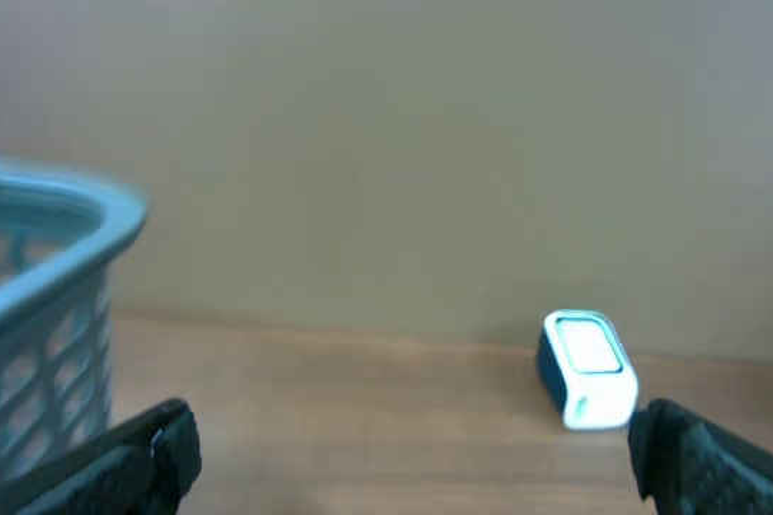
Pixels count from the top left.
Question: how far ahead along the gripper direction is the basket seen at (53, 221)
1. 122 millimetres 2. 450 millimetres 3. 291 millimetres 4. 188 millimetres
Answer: 4

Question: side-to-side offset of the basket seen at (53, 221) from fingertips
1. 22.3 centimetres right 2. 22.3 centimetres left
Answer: 2

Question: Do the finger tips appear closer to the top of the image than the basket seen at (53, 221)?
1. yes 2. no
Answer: 2

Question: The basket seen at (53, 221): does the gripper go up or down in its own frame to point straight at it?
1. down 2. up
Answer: 1

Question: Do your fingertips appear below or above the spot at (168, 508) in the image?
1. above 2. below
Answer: 1

